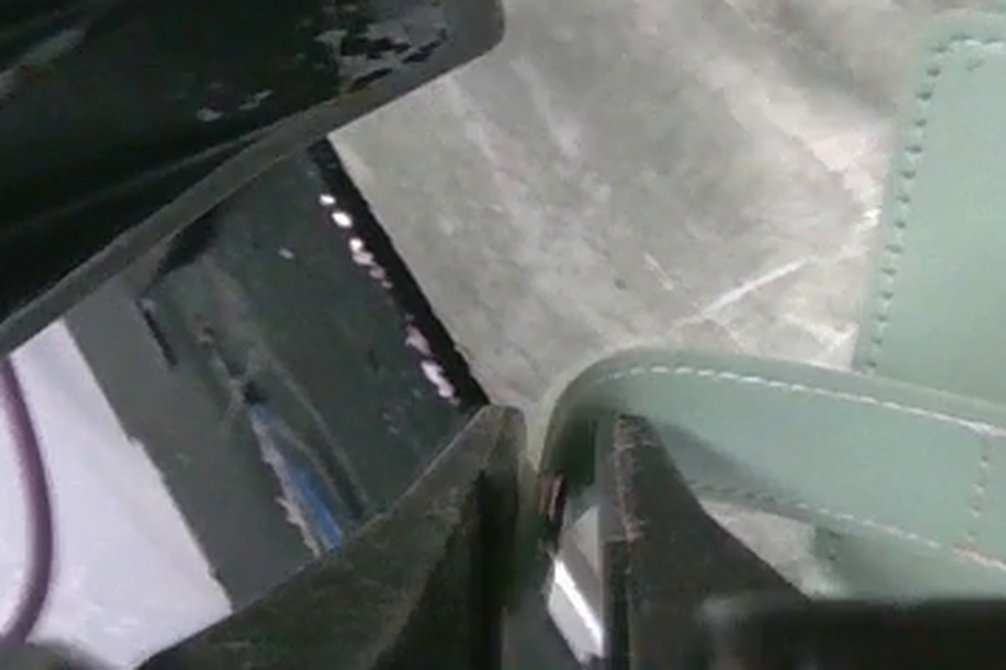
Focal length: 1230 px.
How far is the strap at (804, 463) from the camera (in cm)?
15.1
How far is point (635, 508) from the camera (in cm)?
10.6
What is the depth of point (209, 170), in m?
0.124
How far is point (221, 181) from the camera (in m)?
0.126
